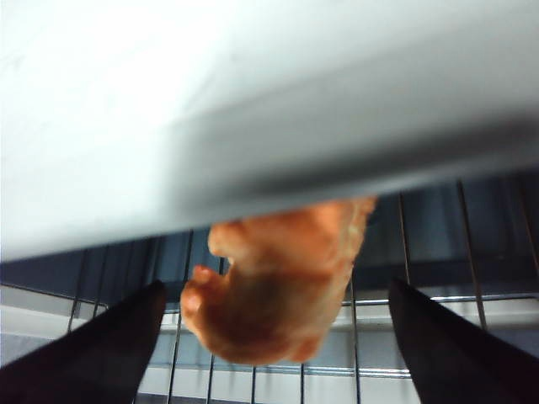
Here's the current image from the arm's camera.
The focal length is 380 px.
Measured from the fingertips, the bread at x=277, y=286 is 0.6 centimetres away.
